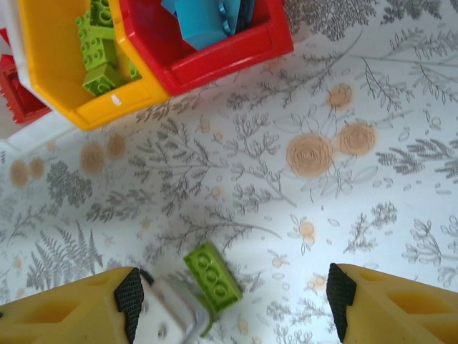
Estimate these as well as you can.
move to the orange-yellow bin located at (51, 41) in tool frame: Left 18.7 centimetres, up 7.3 centimetres, forward 25.1 centimetres
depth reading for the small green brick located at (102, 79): 29.8 centimetres
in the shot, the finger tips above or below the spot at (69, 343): Above
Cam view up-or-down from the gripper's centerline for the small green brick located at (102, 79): Up
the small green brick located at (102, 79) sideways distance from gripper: Left 13.7 centimetres
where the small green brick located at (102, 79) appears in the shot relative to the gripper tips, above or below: Above
